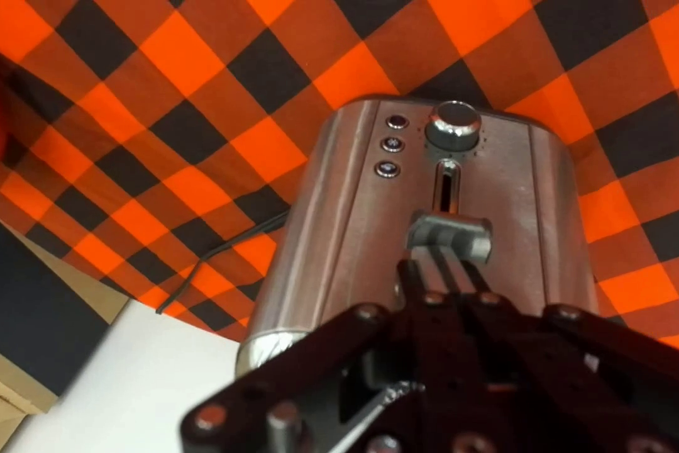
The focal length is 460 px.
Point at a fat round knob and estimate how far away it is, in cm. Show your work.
Pixel: (453, 126)
Edges: (427, 123), (480, 129)
Apparent size = sqrt((480 - 427)^2 + (129 - 123)^2) = 53 px
True size: about 2.6 cm
Distance = focal length * true size / apparent size = 460 * 2.6 / 53 = 22.6 cm
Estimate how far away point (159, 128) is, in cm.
32.6
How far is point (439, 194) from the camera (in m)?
0.21
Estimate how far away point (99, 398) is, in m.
0.76
